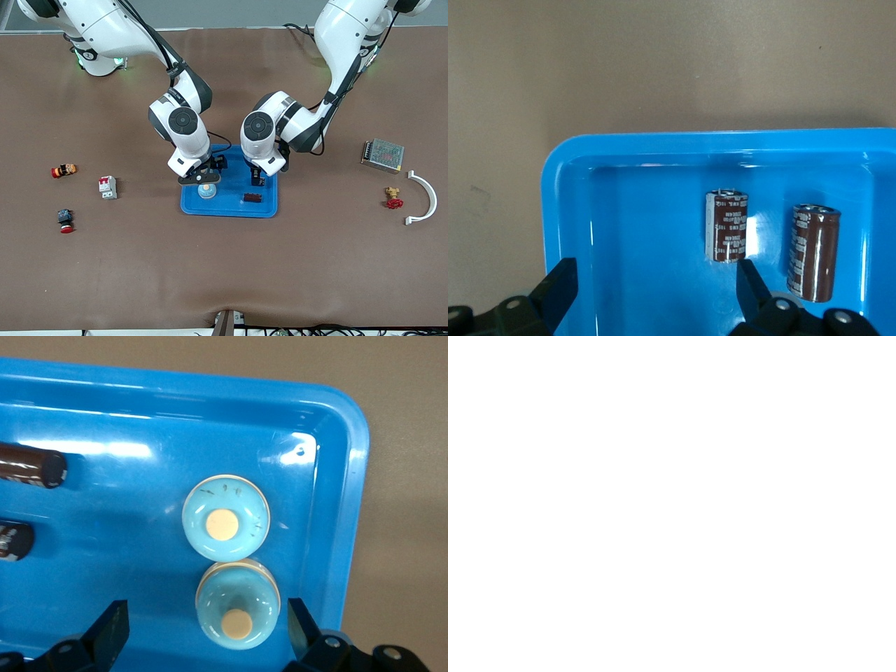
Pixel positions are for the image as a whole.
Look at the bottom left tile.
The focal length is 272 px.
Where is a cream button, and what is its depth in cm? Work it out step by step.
Location: (237, 611)
Opposite edges: (222, 618), (251, 631)
Apparent size = √((251 − 222)² + (631 − 618)²) = 32 px
True size ≈ 2.0 cm
Distance from the camera = focal length × true size ÷ apparent size = 272 × 2.0 ÷ 32 = 17.0 cm
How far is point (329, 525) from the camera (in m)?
0.184
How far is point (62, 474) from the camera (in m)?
0.209
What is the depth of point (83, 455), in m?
0.213
